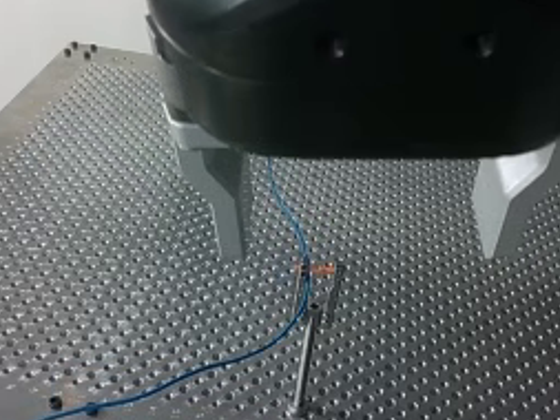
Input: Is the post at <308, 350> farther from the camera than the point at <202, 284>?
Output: no
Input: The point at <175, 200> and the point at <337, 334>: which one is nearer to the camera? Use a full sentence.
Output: Of the two, the point at <175, 200> and the point at <337, 334>, the one nearest the camera is the point at <337, 334>.
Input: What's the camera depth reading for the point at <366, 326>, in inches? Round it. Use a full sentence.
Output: In this image, the depth of the point at <366, 326> is roughly 26 inches.
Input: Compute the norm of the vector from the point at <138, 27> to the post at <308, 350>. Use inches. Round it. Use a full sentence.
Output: Measured in 3D, the distance from the point at <138, 27> to the post at <308, 350> is 49 inches.
